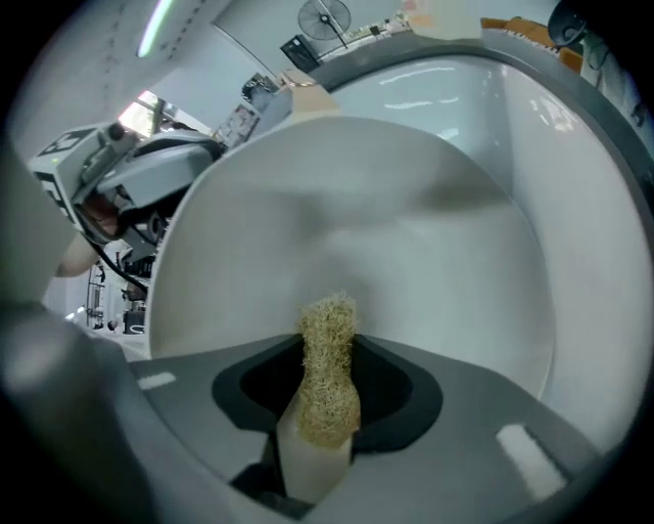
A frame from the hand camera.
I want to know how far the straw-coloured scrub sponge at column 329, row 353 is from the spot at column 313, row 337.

Roughly 1.5 centimetres in a straight line.

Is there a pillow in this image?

nope

